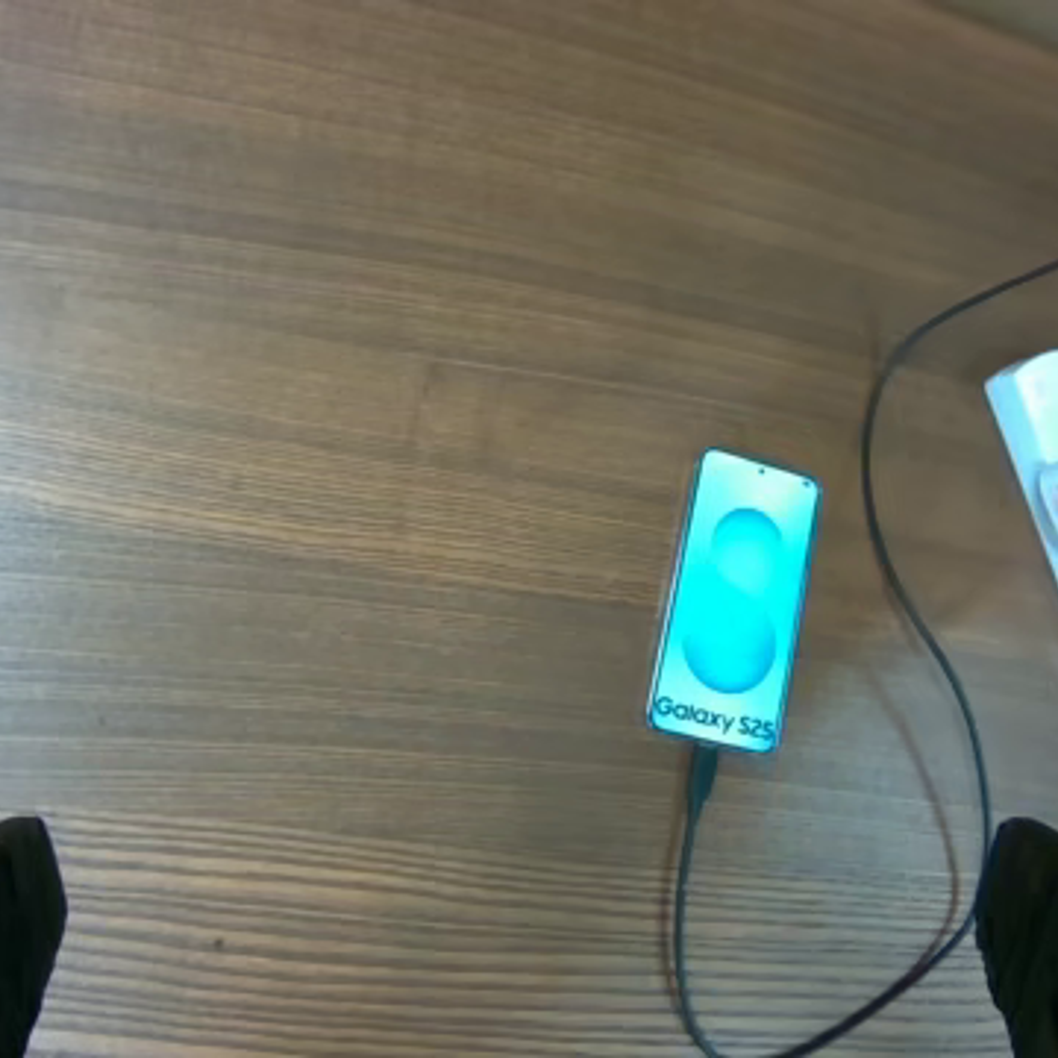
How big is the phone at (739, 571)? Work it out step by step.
Real span ≈ 14.3 cm
Edges: (710, 741), (759, 463)
Span in the image = sqrt((759 - 710)^2 + (741 - 463)^2) = 282 px
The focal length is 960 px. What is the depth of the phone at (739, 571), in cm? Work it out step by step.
Distance = focal length * real span / span in the image = 960 * 14.3 / 282 = 48.7 cm
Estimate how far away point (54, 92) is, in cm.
43.0
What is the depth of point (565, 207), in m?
0.49
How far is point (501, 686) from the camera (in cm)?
45.0
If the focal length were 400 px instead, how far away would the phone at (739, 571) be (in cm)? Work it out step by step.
Distance = focal length * real span / span in the image = 400 * 14.3 / 282 = 20.3 cm
